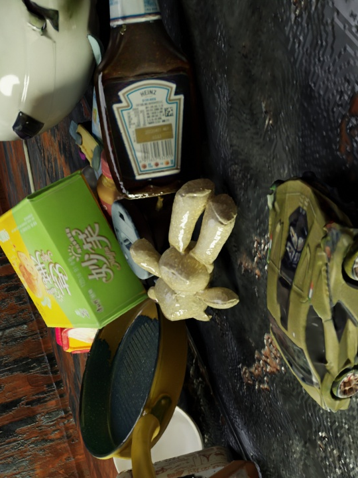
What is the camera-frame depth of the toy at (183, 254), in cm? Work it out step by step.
Edges: (200, 178), (199, 321)
True span across the line of sight ≈ 12.2 cm
Apparent span = sqrt((200 - 199)^2 + (321 - 178)^2) = 143 px
Focal length ≈ 610 px
Distance = focal length * true span / apparent span = 610 * 12.2 / 143 = 52.0 cm
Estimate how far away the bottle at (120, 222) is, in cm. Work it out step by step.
Edges: (98, 167), (148, 278)
True span across the line of sight ≈ 13.5 cm
Apparent span = sqrt((148 - 98)^2 + (278 - 167)^2) = 122 px
Distance = focal length * true span / apparent span = 610 * 13.5 / 122 = 67.5 cm
